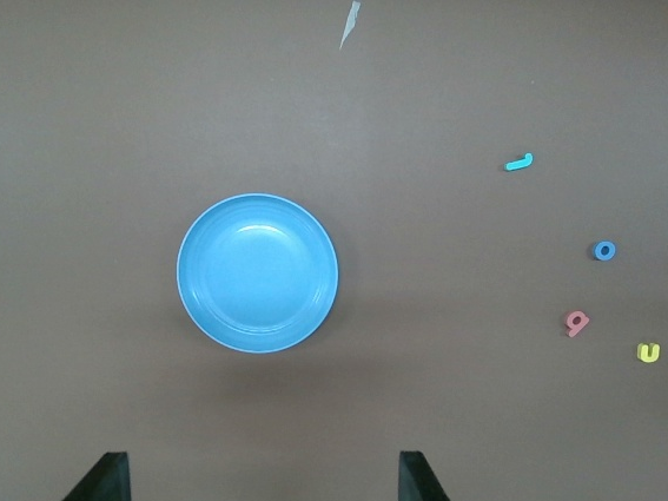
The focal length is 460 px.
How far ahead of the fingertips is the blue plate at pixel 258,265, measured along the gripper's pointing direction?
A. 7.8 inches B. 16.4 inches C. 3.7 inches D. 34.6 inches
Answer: B
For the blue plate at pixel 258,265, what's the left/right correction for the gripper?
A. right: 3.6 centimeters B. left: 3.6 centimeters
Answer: B
